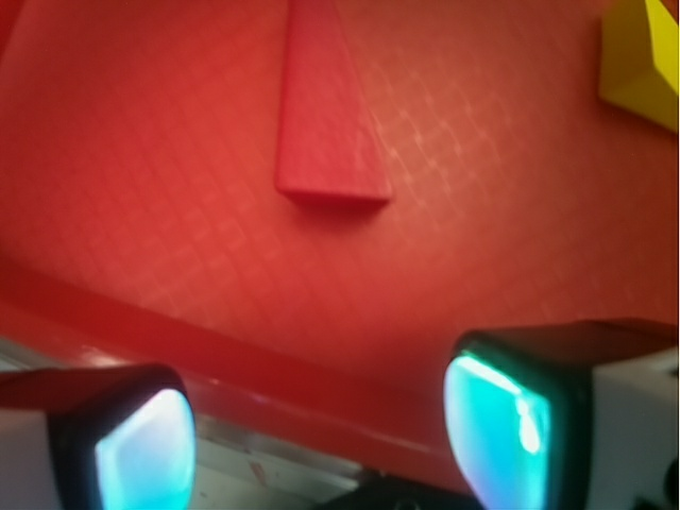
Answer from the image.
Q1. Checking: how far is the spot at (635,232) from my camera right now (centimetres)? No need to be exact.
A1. About 10 cm.

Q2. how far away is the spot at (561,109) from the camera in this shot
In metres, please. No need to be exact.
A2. About 0.10 m.

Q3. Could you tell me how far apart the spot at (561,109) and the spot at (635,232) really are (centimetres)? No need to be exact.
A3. About 4 cm.

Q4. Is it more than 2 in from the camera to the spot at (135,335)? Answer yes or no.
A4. Yes.

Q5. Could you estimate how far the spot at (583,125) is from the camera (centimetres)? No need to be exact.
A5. About 10 cm.

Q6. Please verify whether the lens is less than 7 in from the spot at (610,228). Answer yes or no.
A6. Yes.

